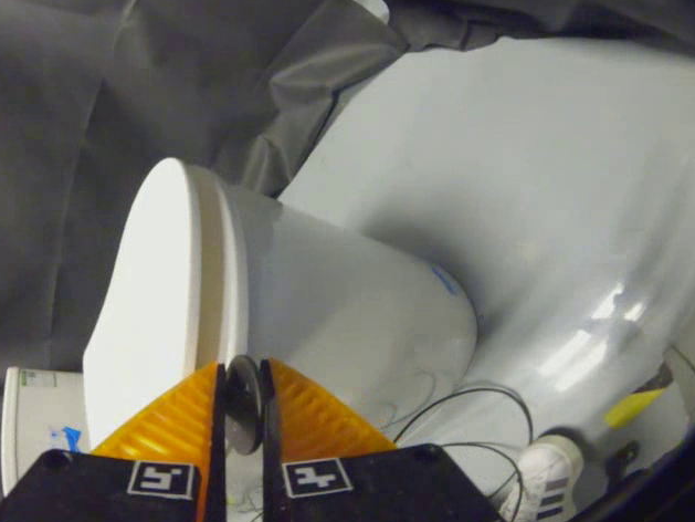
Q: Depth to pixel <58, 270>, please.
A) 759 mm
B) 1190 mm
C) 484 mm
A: A
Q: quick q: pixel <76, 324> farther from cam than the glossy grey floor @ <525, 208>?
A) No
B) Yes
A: B
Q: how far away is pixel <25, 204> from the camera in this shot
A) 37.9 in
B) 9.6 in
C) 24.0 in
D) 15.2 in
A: C
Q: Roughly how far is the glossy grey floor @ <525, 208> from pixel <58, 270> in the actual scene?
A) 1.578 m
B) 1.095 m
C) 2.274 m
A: B
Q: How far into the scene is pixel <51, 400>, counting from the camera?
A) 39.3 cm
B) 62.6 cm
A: A
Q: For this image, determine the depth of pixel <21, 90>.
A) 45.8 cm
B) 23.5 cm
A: A
